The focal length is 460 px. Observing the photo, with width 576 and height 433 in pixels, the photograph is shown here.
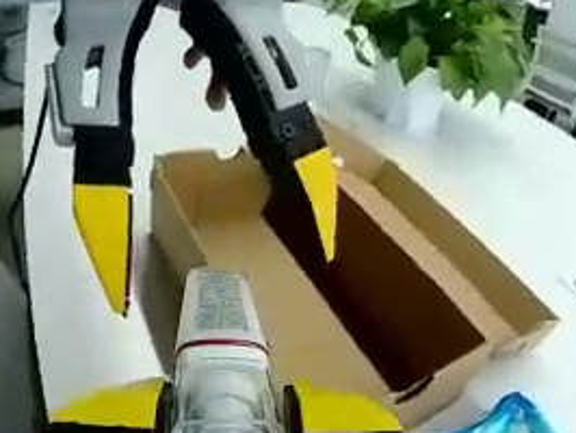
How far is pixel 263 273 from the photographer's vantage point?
43.5 centimetres

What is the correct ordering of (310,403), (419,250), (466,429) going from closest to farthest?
1. (310,403)
2. (466,429)
3. (419,250)

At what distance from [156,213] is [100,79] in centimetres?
27.4

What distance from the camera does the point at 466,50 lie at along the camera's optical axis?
678 mm

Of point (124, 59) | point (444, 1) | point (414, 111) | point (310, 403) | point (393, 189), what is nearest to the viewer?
point (310, 403)

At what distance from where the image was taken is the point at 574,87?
2678 mm

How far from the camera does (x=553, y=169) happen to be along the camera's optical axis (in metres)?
0.811

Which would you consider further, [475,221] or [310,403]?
[475,221]

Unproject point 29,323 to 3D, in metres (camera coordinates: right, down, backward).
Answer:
(-0.215, 0.097, -0.337)

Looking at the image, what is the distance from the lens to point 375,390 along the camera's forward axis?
34.6 centimetres

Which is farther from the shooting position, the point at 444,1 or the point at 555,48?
the point at 555,48

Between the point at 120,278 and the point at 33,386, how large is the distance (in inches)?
8.98

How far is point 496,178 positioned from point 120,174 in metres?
0.702

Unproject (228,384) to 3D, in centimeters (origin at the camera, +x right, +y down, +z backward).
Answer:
(-1.4, 4.4, -11.2)

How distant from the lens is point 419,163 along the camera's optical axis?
70.4 cm

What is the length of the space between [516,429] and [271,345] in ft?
0.694

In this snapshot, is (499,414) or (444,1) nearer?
(499,414)

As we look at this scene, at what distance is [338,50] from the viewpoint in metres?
1.223

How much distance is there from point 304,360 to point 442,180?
420 mm

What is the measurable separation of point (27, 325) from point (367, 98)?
0.773 meters

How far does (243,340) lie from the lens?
133 millimetres

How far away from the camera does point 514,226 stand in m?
0.602

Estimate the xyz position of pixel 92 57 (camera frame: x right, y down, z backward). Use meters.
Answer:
(-0.074, -0.060, -0.154)
